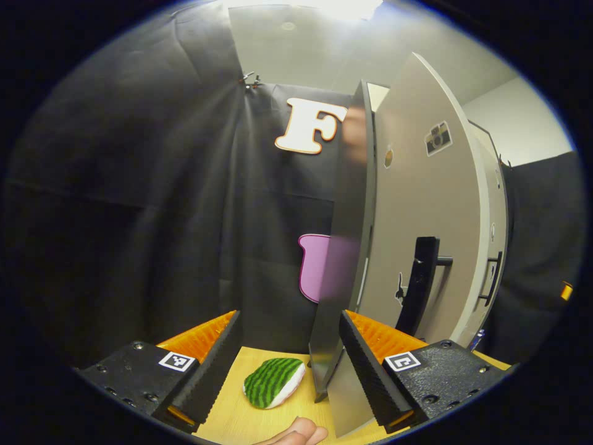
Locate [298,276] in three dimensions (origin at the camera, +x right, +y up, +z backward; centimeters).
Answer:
(0.6, -21.4, -66.5)

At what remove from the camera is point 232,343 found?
4.05 inches

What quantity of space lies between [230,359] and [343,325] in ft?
0.282

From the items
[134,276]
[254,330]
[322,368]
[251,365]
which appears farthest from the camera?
[254,330]

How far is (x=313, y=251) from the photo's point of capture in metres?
0.661

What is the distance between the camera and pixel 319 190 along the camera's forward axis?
0.678 meters

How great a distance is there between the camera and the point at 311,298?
0.657 meters

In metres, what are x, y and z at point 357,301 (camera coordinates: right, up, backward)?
(0.115, -0.167, -0.331)

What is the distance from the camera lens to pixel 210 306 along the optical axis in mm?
523

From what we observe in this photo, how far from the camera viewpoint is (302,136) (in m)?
0.686

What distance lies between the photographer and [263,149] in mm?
684

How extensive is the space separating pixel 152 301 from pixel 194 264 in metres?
0.173

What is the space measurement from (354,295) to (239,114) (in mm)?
794

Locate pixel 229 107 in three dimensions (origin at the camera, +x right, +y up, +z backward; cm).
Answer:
(-24.2, 47.7, -57.9)

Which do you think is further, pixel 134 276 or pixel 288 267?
pixel 288 267

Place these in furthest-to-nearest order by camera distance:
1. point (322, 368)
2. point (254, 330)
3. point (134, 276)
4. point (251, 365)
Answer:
point (254, 330)
point (251, 365)
point (322, 368)
point (134, 276)

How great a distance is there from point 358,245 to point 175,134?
479mm

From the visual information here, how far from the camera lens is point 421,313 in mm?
117

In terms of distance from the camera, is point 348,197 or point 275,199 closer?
point 348,197

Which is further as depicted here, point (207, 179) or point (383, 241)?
point (207, 179)

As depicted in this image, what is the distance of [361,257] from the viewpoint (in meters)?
0.333

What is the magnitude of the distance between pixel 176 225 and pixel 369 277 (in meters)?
0.440

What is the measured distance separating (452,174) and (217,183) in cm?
58.3
